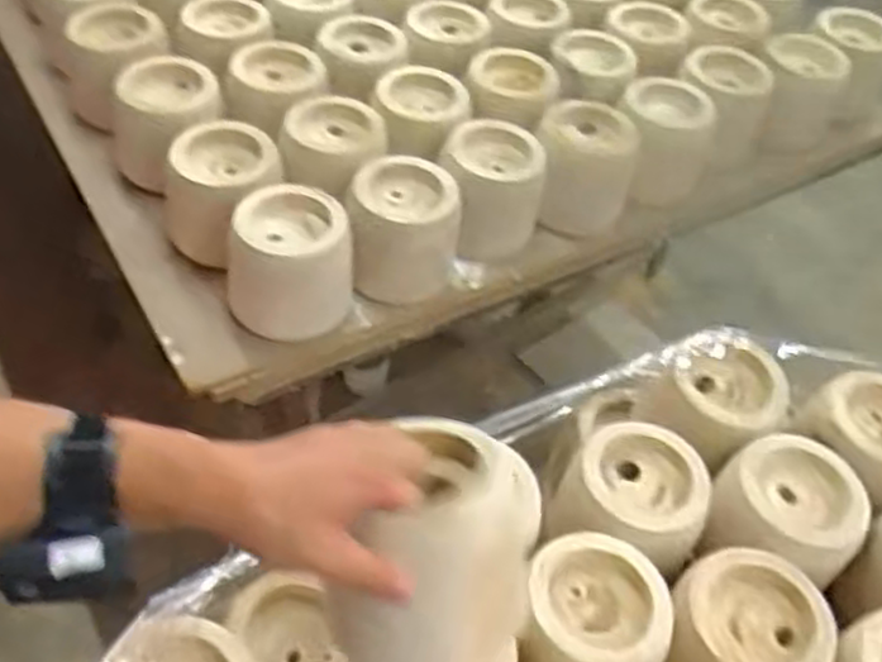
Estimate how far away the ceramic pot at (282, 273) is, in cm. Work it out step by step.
Opposite edges: (288, 183), (288, 344)
True span ≈ 18.0 cm
Apparent span = 344 - 183 = 161 px
Focal length ≈ 890 px
Distance from the camera = focal length * true span / apparent span = 890 * 18.0 / 161 = 99.5 cm
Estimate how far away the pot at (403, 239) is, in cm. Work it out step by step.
Opposite edges: (401, 155), (401, 306)
True span ≈ 17.0 cm
Apparent span = 306 - 155 = 151 px
Distance from the camera = focal length * true span / apparent span = 890 * 17.0 / 151 = 100.2 cm
